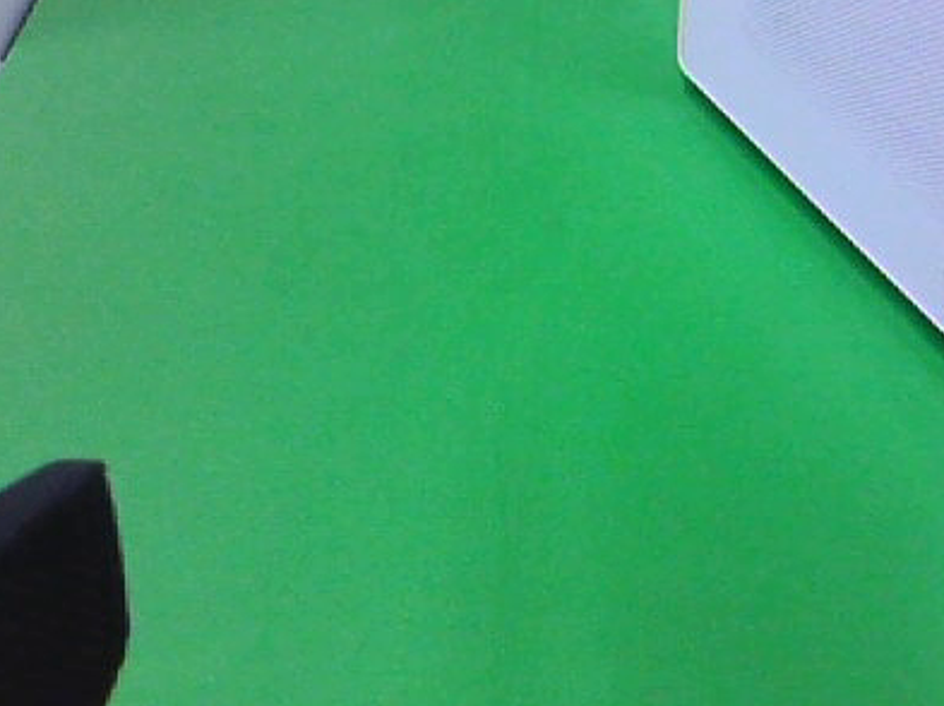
Input: State the distance between the gripper fingertips and the green cover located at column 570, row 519.
Output: 295 millimetres
